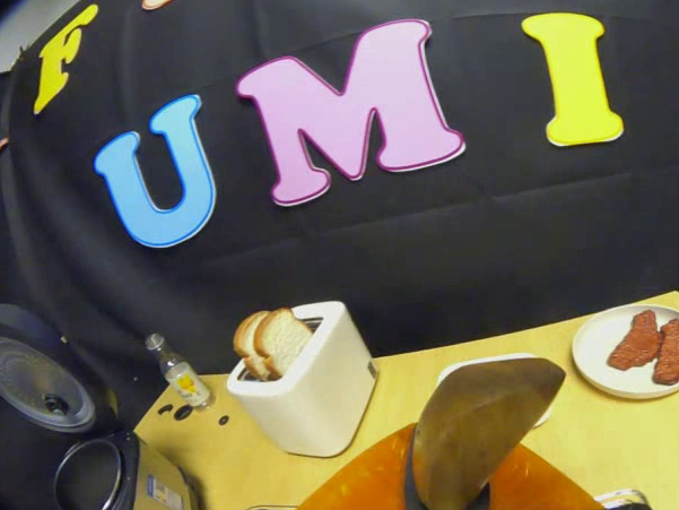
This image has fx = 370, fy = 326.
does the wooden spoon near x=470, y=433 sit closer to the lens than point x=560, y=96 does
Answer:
yes
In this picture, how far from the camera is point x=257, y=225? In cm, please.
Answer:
69.2 centimetres
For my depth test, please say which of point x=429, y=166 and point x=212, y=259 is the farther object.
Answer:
point x=212, y=259
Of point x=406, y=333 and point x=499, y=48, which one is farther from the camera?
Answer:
point x=406, y=333
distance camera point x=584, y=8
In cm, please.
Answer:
43.2 centimetres
